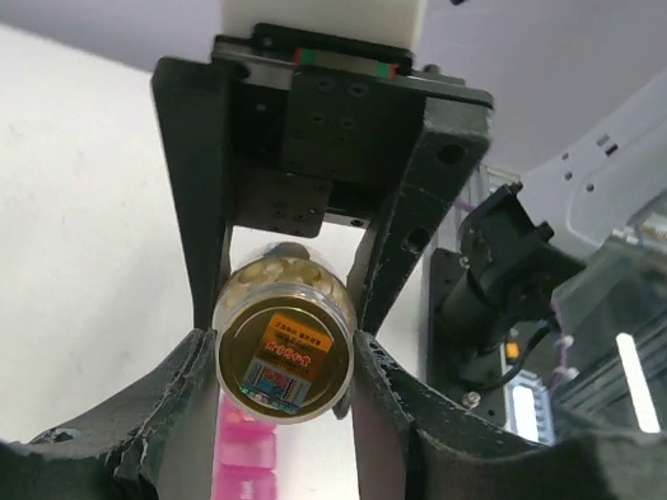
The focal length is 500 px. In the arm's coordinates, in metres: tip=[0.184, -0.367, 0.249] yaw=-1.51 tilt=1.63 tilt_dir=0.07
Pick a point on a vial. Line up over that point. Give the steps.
Vial: pixel (284, 322)
Where the gripper would land: (287, 342)
Error right in the picture ≈ -0.003 m
Error up in the picture ≈ -0.004 m
Picture right, in the arm's axes = (cos(yaw), sin(yaw)) = (cos(-1.51), sin(-1.51)) = (0.061, -0.998)
Picture up, in the arm's axes = (-sin(yaw), cos(yaw)) = (0.998, 0.061)
Move = error right × picture right + error up × picture up = -0.003 × (0.061, -0.998) + (-0.004) × (0.998, 0.061) = (-0.004, 0.003) m
Goal = tip + move = (0.184, -0.367) + (-0.004, 0.003) = (0.180, -0.364) m
Length of the move = √((-0.004)² + 0.003²) = 0.005 m
Lined up before moving (within 0.02 m)? 0.005 < 0.02, so yes
